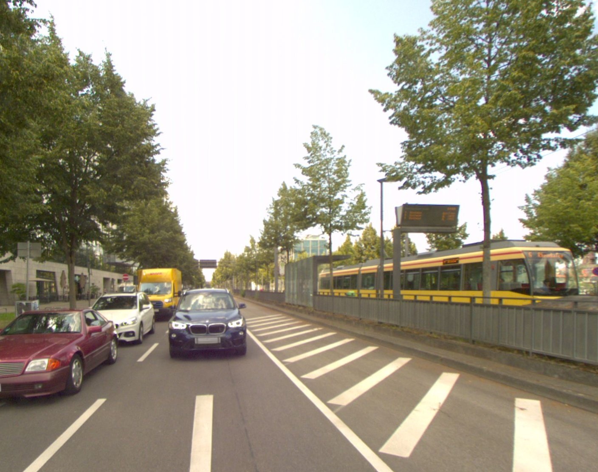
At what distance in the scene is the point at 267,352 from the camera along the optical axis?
9822 mm

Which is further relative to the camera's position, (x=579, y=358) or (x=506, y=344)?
(x=506, y=344)

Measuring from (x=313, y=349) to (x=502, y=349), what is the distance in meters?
4.45

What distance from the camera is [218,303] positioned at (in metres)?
10.5

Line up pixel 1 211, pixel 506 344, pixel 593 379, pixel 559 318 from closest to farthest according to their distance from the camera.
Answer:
pixel 593 379 < pixel 559 318 < pixel 506 344 < pixel 1 211

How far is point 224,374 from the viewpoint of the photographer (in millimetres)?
7237

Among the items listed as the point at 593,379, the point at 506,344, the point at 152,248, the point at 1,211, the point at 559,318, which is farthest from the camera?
the point at 152,248

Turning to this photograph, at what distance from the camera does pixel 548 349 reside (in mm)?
6463

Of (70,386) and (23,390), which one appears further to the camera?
(70,386)

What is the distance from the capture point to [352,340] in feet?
39.3

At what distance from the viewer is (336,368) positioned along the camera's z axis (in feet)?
26.2

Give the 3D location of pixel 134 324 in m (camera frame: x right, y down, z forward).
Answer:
(-4.83, 2.55, 10.42)

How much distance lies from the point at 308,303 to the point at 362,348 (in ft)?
32.0

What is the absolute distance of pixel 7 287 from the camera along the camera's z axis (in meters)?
33.0

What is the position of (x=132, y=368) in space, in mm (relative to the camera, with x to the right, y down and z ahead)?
(-3690, 2901, 7750)

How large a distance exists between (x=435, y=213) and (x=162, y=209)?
93.8ft

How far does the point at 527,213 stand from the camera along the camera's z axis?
2295 cm

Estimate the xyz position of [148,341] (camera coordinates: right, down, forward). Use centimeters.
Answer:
(-508, 353, 1204)

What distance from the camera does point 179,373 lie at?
724cm

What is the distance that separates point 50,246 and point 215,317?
43.2 ft

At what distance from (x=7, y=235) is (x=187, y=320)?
10868 millimetres

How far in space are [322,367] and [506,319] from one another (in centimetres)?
335

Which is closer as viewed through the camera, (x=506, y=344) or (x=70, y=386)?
(x=70, y=386)
